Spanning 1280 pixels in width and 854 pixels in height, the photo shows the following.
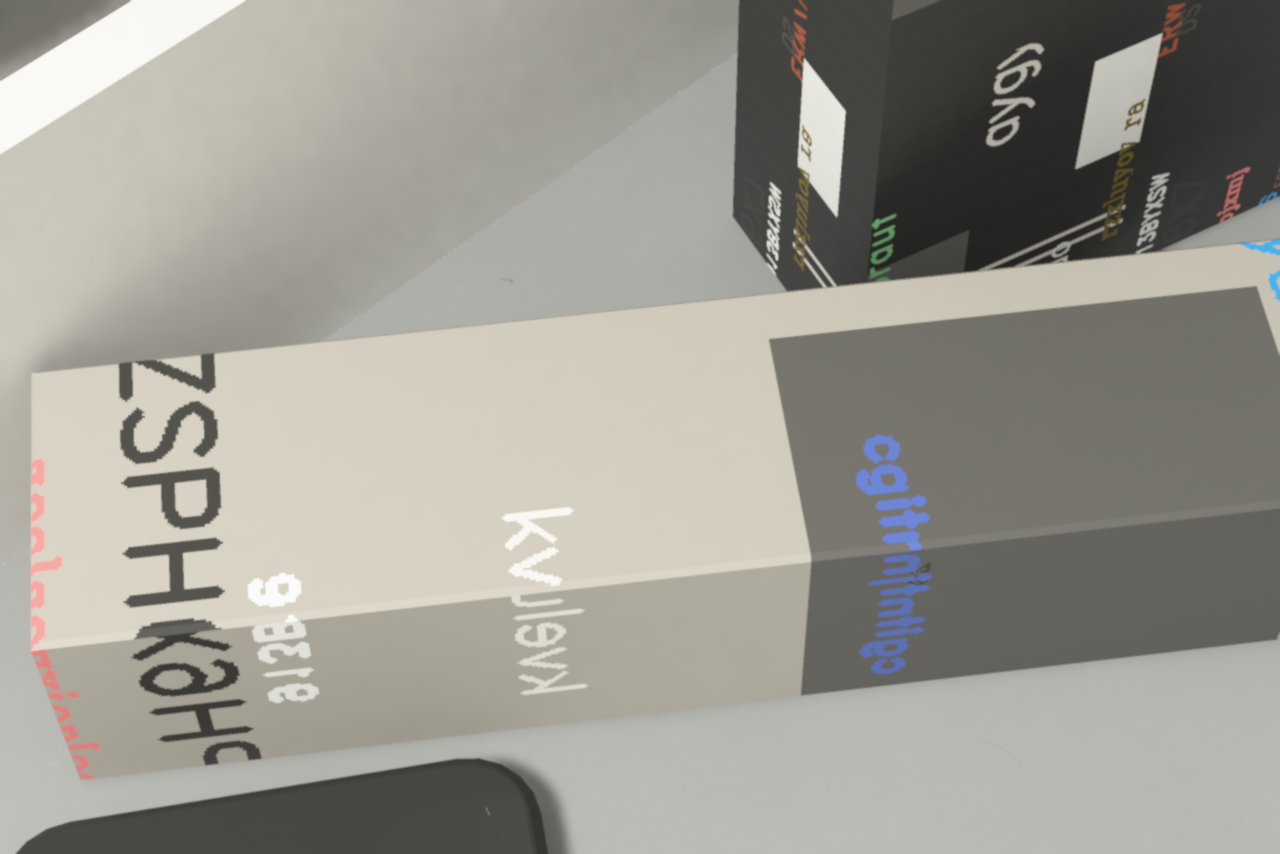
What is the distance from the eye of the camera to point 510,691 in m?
0.359

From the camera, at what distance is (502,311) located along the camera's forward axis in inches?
16.14

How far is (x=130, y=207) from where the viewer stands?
0.355m

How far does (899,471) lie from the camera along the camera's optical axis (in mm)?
349

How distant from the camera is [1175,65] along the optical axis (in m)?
0.377

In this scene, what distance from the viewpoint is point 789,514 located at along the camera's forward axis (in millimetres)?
345

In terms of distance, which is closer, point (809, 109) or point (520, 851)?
point (520, 851)

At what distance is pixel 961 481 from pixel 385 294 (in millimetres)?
106

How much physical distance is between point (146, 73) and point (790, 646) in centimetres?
11.2

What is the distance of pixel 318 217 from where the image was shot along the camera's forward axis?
0.386 metres

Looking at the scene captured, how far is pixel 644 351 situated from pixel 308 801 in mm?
74

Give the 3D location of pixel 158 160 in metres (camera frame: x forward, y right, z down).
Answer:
(0.353, -0.063, -0.035)

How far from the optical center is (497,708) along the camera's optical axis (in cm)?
36.2

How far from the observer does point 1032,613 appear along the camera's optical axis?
360mm

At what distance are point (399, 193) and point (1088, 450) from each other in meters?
0.111

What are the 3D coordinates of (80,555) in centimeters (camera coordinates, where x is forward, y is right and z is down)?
(34.3, -7.1, 1.6)

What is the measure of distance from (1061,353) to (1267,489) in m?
0.033

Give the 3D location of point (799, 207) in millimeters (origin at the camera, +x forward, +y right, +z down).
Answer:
(392, 23, -32)
